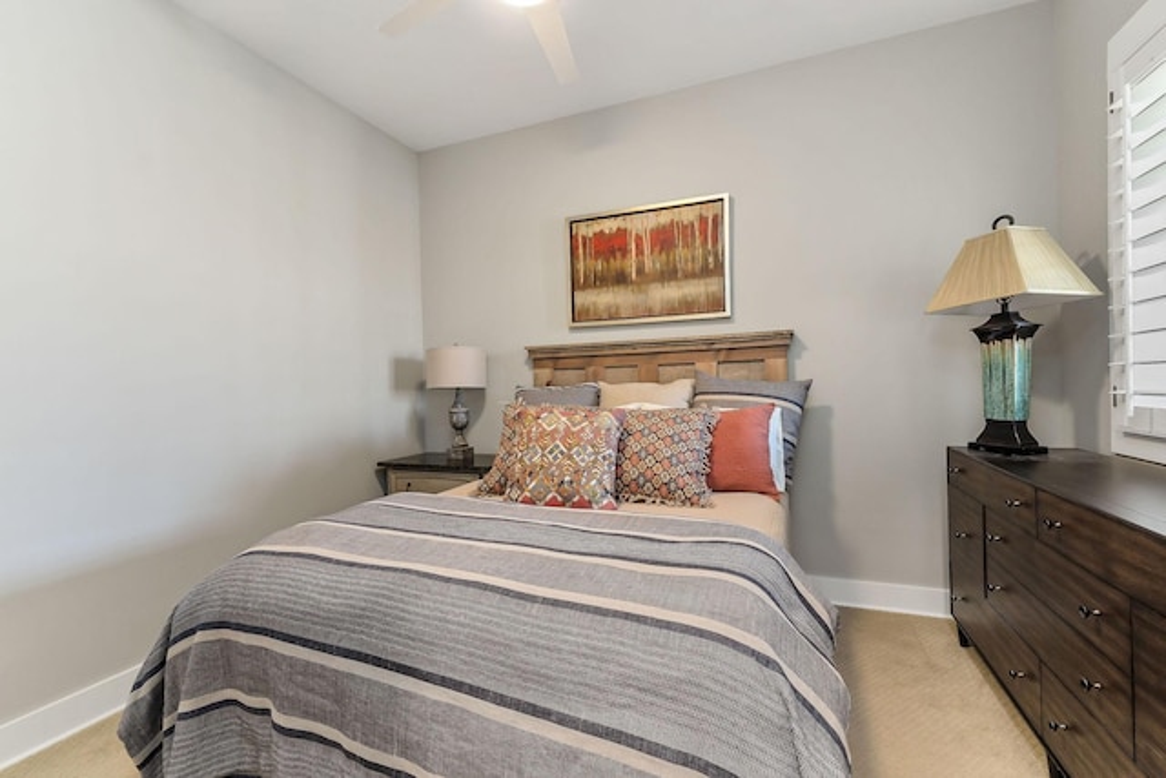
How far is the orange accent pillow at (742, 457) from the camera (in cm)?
200.0
